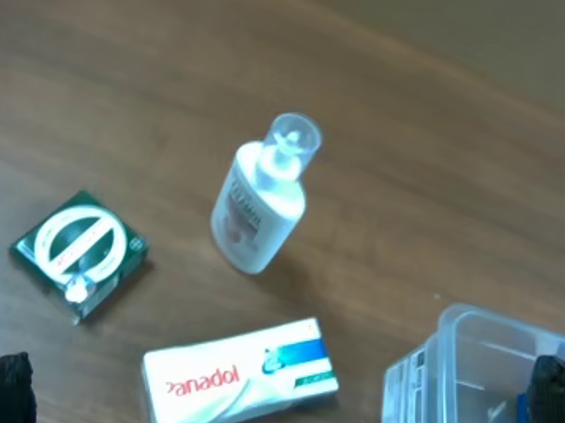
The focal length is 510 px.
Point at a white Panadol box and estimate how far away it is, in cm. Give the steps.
Position in the image: (237, 374)
Opposite edges: (147, 400), (326, 352)
Apparent size = sqrt((326 - 147)^2 + (400 - 352)^2) = 185 px
Actual size: about 11.9 cm
Distance from the camera = focal length * actual size / apparent size = 510 * 11.9 / 185 = 32.8 cm
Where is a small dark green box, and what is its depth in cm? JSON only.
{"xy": [82, 250], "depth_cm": 33.3}
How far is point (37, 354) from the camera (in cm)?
31.3
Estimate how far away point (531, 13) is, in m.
0.57
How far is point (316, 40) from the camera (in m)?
0.59
